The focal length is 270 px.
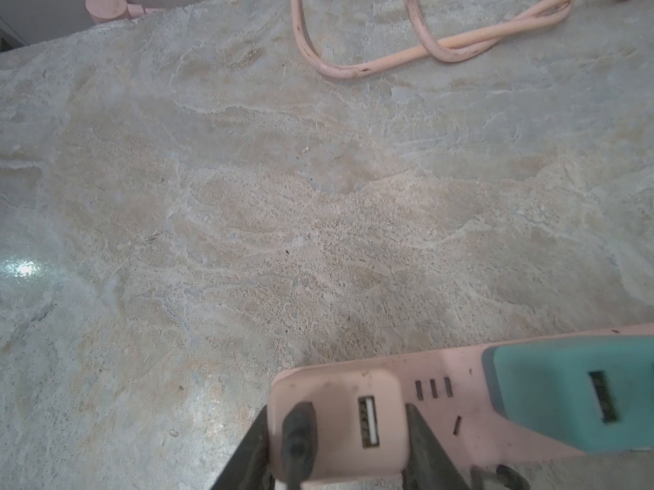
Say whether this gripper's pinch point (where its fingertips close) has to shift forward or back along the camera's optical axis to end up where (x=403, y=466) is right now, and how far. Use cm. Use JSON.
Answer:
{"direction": "back", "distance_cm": 2.0}

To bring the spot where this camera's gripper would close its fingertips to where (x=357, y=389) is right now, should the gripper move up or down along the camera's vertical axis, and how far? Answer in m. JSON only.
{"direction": "up", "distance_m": 0.017}

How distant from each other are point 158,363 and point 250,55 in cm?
22.5

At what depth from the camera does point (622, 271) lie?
0.495ft

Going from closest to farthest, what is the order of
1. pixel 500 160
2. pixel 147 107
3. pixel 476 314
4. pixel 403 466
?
pixel 403 466 < pixel 476 314 < pixel 500 160 < pixel 147 107

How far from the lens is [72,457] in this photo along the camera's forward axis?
0.148 meters

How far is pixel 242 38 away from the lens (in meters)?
0.243

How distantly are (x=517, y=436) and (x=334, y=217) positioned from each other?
0.138 m

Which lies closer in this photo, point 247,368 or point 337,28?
point 247,368

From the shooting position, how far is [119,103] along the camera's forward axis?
0.232 m

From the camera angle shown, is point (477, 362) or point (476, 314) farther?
point (476, 314)

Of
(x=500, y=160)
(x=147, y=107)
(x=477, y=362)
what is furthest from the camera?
(x=147, y=107)

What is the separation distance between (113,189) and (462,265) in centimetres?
24.3

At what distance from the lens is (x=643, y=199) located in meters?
0.164

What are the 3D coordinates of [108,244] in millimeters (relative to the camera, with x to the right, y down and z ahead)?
(-146, 0, 190)

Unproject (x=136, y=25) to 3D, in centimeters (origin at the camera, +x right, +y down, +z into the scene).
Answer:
(-17.0, -18.2, 26.2)

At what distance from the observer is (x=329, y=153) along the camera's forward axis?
0.646 feet

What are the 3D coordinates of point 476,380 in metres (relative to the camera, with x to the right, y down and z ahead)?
(0.067, 0.057, 0.117)

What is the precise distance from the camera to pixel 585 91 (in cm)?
19.1

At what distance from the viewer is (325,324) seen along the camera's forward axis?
15.8 cm

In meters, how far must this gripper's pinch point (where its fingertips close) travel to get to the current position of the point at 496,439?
0.074

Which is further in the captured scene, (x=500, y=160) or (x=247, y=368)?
(x=500, y=160)

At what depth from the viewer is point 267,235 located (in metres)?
0.181

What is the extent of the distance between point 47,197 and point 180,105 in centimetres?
11.3

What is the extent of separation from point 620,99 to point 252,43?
275mm

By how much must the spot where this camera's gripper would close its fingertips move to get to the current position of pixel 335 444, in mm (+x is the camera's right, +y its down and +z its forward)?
(-1, -4, -19)

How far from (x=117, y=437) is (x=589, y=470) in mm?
242
